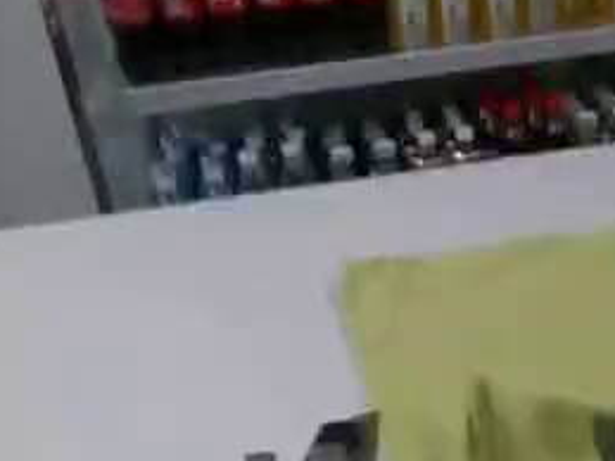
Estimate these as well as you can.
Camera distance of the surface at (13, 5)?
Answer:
1827 mm
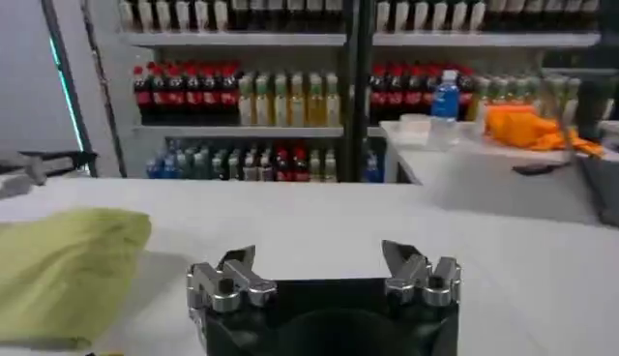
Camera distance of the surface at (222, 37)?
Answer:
1232 mm
